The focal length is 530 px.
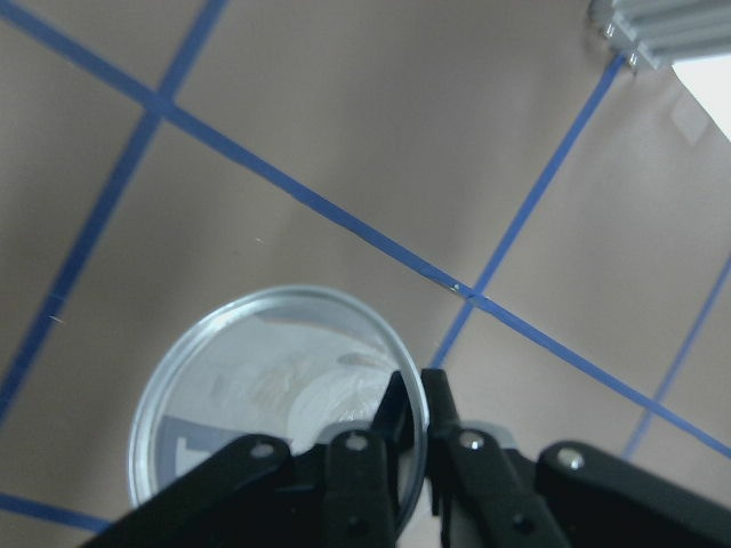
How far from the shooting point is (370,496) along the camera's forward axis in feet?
0.31

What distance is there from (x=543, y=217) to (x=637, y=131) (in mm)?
105

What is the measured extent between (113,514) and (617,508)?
324 millimetres

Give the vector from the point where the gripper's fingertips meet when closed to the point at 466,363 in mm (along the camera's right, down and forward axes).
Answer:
(58, 31, 246)

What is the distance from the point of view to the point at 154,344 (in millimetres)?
311

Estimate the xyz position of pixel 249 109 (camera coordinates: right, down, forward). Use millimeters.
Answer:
(-70, -92, 300)

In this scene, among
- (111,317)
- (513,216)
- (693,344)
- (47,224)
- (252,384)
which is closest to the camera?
(252,384)

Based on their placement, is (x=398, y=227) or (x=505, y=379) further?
(x=505, y=379)

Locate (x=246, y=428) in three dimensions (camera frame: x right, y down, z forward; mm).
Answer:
(-47, 58, 196)

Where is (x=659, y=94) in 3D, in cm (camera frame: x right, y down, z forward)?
(22.0, -13.8, 41.2)

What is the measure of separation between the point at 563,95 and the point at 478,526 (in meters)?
0.35

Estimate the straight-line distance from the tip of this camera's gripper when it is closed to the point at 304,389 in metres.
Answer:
0.06

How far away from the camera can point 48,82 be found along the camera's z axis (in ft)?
0.85

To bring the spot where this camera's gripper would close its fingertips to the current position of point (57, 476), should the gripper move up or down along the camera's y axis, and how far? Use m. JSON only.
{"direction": "down", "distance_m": 0.080}

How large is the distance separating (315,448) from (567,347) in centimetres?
37.2

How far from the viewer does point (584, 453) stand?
0.11 meters

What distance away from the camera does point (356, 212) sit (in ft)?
1.12

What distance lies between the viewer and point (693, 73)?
42.1cm

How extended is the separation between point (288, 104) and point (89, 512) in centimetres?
27.1

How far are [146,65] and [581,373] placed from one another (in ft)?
1.30

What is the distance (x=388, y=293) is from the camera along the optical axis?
364 mm

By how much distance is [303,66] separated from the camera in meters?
0.30

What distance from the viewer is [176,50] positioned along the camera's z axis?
278 millimetres

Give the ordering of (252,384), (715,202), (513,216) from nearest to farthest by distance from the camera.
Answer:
(252,384)
(513,216)
(715,202)

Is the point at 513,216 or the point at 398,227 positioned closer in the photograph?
the point at 398,227

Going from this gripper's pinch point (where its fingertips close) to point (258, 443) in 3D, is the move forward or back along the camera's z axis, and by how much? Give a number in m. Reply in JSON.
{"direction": "back", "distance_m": 0.046}

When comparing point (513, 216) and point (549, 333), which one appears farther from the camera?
point (549, 333)
